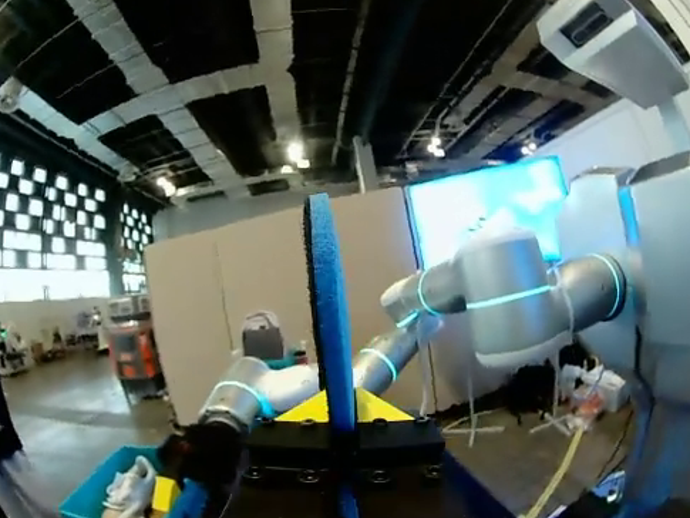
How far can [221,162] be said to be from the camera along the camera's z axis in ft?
20.333

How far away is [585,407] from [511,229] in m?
2.095

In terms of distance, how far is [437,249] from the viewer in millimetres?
1876

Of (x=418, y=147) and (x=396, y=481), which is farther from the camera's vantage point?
(x=418, y=147)

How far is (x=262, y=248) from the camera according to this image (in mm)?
2288

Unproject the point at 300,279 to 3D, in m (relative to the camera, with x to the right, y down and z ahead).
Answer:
(-0.328, 0.152, 2.223)

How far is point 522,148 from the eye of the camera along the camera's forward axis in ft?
21.786

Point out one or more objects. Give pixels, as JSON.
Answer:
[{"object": "insole", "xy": [327, 309]}]

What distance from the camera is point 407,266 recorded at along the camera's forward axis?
6.902 ft

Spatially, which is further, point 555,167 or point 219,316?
point 219,316

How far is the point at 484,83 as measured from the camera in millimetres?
4601

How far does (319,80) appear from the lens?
15.433 ft

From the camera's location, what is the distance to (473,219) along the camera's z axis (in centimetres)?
173.6

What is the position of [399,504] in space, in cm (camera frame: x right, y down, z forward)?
(1.3, 5.9, 5.4)

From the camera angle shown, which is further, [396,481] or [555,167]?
[555,167]

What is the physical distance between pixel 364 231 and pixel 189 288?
1.535 meters

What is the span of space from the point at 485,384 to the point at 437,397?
18.30 inches

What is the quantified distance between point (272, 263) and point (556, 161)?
82.50 inches
